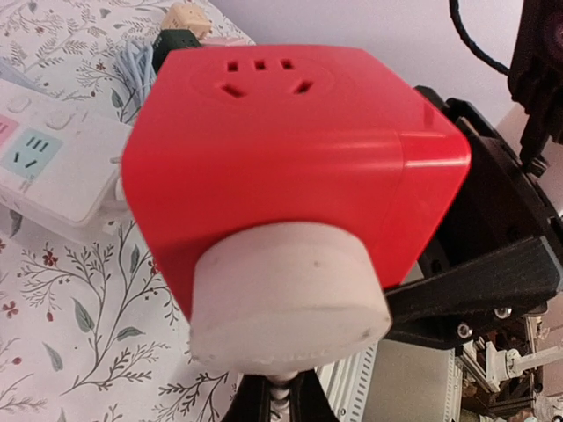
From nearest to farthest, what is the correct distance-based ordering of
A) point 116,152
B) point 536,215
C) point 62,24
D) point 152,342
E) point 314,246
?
point 314,246, point 536,215, point 116,152, point 152,342, point 62,24

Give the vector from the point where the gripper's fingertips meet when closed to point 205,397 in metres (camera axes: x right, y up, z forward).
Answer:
(-0.072, -0.132, 0.152)

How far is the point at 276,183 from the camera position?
0.146 ft

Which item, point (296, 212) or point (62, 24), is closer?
point (296, 212)

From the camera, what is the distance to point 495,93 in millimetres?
540

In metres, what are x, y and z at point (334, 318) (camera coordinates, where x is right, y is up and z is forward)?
(0.009, -0.018, 0.045)

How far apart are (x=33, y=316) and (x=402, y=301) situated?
0.865 feet

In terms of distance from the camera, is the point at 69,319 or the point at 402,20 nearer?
the point at 69,319

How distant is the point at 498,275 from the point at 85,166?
196 mm

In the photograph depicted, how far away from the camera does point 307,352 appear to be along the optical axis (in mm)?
52

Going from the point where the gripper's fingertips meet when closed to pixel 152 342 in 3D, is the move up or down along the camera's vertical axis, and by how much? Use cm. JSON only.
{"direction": "down", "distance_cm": 7.1}

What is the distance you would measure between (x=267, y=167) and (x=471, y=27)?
0.709 m

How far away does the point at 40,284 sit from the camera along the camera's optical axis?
19.2cm

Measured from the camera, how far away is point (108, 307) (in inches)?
8.89

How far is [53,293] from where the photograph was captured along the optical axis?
0.197 metres

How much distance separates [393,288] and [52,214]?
0.535ft

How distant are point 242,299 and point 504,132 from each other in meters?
0.136

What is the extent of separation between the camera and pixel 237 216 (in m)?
0.048

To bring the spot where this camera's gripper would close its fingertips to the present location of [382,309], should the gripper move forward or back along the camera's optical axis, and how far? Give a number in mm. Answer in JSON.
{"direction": "back", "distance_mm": 46}

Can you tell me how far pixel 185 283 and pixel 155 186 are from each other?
27 millimetres

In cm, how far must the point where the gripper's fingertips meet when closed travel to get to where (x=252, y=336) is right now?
5.6

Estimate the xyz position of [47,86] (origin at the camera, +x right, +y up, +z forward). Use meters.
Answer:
(-0.264, 0.138, 0.253)

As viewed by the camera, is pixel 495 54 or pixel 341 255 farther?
pixel 495 54

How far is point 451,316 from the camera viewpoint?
0.321ft

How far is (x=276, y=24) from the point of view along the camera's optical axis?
608 millimetres

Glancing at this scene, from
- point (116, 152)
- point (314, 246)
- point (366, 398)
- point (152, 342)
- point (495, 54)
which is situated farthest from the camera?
point (495, 54)

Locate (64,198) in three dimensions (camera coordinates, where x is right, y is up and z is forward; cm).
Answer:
(-11.7, 0.5, 13.5)
